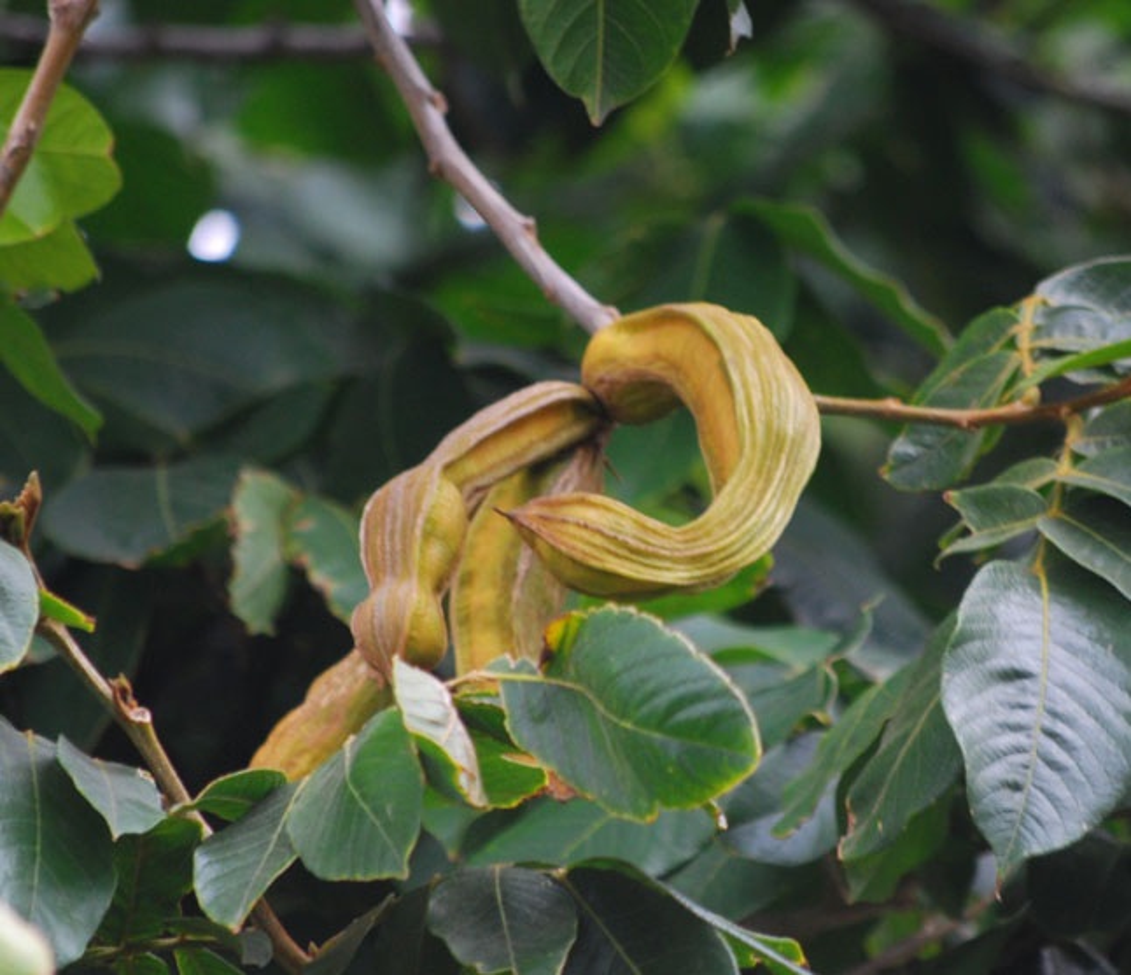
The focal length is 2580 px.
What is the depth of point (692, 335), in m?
0.749
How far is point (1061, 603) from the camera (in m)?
0.746
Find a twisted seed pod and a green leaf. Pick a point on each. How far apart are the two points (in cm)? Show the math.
Twisted seed pod: pixel (730, 445), depth ≈ 73.2 cm
Green leaf: pixel (631, 715), depth ≈ 67.4 cm
Gap in the image plane ≈ 7.7 cm
Depth gap = 73.2 - 67.4 = 5.8 cm
Total distance = √(gap in the image plane² + depth gap²) = √(7.7² + 5.8²) = 9.6 cm
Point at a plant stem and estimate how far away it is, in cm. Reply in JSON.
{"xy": [161, 767], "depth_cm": 72.5}
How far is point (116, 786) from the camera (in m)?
0.705
